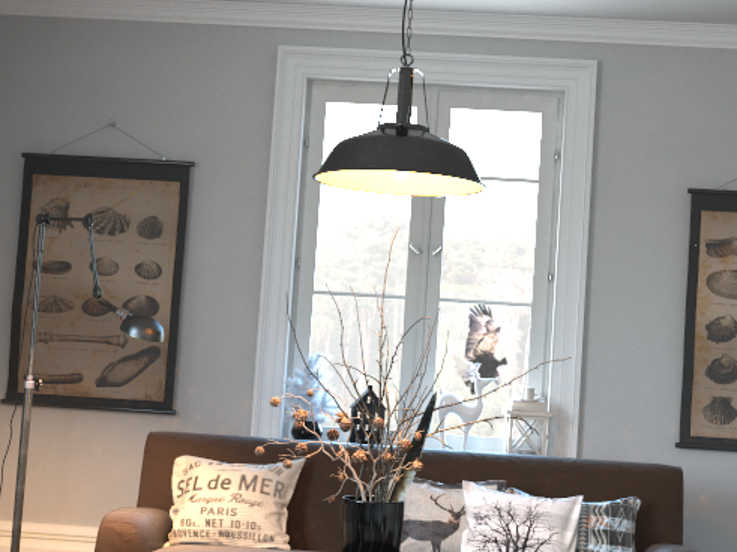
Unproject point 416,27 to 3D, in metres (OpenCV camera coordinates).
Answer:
(0.22, -1.12, 5.98)

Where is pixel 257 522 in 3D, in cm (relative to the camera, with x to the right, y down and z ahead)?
(-42, 93, 503)

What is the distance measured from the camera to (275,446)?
5.33 m

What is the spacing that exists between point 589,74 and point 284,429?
2091 millimetres

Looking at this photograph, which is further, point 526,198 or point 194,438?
point 526,198

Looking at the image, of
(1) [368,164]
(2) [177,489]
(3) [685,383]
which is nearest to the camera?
(1) [368,164]

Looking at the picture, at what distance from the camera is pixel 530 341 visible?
589 cm

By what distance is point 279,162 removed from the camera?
5.99m

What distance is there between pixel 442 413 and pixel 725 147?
1.72 m

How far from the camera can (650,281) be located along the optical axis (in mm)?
5826

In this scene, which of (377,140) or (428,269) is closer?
(377,140)

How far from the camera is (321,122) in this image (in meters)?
6.05

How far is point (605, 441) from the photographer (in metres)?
5.79

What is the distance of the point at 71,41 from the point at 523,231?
2.24 meters

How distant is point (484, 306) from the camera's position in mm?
5929

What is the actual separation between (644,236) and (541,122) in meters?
0.69

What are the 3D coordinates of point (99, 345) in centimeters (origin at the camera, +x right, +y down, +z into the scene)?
(-120, 31, 598)

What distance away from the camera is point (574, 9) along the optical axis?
5747mm

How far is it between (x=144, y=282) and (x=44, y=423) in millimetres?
779

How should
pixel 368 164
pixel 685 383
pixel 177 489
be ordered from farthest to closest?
pixel 685 383, pixel 177 489, pixel 368 164

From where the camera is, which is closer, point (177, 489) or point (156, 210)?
point (177, 489)

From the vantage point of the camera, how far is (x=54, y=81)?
6.14m

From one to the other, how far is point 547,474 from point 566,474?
8 centimetres
